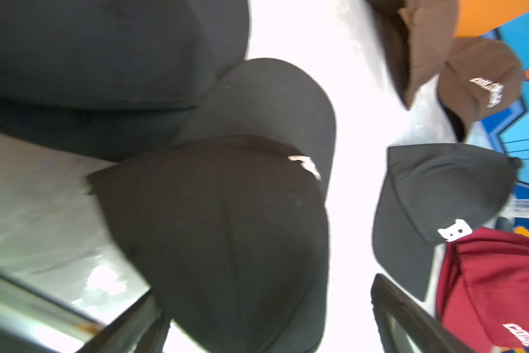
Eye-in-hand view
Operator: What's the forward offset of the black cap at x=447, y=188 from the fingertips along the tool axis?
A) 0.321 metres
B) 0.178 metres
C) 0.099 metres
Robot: B
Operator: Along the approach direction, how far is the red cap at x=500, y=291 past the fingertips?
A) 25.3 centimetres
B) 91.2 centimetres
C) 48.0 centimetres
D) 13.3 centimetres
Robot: D
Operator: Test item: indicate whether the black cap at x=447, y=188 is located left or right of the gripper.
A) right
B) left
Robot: A
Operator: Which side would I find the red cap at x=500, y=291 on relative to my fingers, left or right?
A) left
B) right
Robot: B
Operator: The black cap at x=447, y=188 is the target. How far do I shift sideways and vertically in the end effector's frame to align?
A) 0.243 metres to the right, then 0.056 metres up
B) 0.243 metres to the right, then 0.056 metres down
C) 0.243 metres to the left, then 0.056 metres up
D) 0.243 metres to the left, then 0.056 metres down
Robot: B
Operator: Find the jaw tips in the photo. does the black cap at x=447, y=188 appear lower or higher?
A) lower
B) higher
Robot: B
